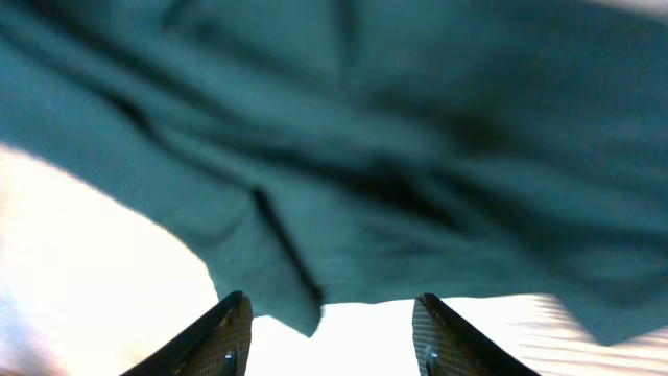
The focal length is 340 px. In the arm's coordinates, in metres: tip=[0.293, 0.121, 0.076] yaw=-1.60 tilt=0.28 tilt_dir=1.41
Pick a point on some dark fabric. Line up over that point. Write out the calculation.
Dark fabric: at (383, 150)
Where the gripper would land: (377, 194)
Gap right in the image ≈ 0.001 m
Gap up in the image ≈ 0.022 m
Image right, in the arm's axes = (cos(yaw), sin(yaw)) = (cos(-1.60), sin(-1.60)) = (-0.029, -1.000)
Image up, in the arm's axes = (-sin(yaw), cos(yaw)) = (1.000, -0.029)
Move = gap right * image right + gap up * image up = 0.001 * (-0.029, -1.000) + 0.022 * (1.000, -0.029) = (0.022, -0.002) m
Goal = tip + move = (0.293, 0.121) + (0.022, -0.002) = (0.315, 0.119) m
Distance to move = sqrt(0.022^2 + (-0.002)^2) = 0.022 m
Already lined up (within 0.02 m)? 0.022 >= 0.02, so no
